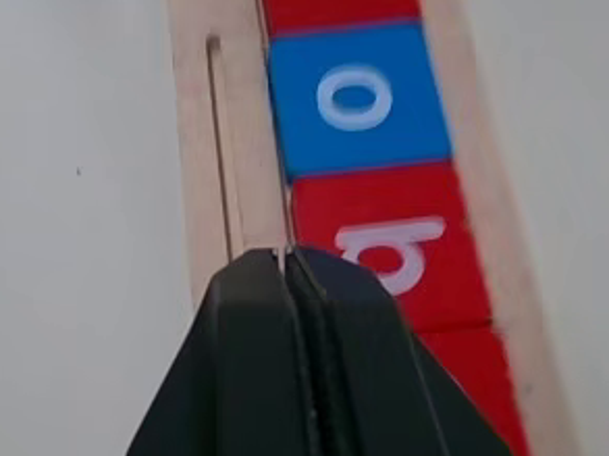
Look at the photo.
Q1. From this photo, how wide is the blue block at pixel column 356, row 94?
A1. 2.9 centimeters

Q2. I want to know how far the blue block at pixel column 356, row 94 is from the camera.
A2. 14.8 centimeters

